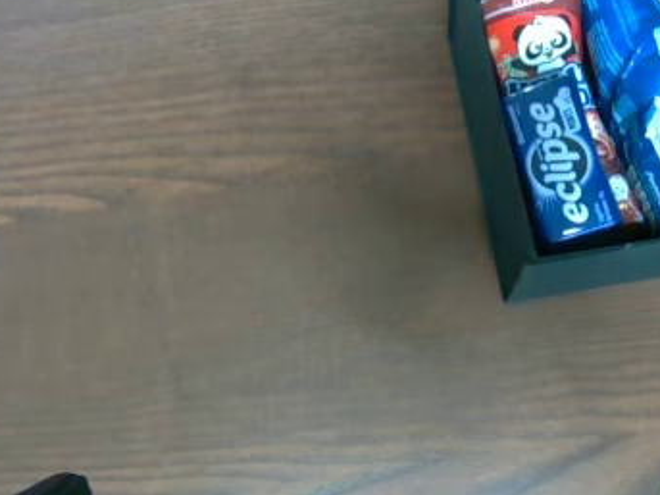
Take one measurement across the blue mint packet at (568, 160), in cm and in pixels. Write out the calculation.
True size: about 3.5 cm
Opposite edges: (522, 173), (595, 154)
Size in pixels = sqrt((595 - 522)^2 + (173 - 154)^2) = 75 px
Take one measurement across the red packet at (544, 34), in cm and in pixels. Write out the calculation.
True size: about 4.7 cm
Opposite edges: (489, 47), (579, 27)
Size in pixels = sqrt((579 - 489)^2 + (47 - 27)^2) = 92 px
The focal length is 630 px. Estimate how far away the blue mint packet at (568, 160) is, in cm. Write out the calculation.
Depth = focal length * true size / size in pixels = 630 * 3.5 / 75 = 29.4 cm
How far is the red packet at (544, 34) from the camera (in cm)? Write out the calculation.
Depth = focal length * true size / size in pixels = 630 * 4.7 / 92 = 32.2 cm
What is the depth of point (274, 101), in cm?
40.0
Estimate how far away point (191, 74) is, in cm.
40.9
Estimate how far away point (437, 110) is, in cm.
38.9
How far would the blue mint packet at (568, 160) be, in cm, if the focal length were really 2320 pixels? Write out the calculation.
Depth = focal length * true size / size in pixels = 2320 * 3.5 / 75 = 108.3 cm
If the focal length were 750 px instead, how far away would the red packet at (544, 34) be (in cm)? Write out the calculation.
Depth = focal length * true size / size in pixels = 750 * 4.7 / 92 = 38.3 cm
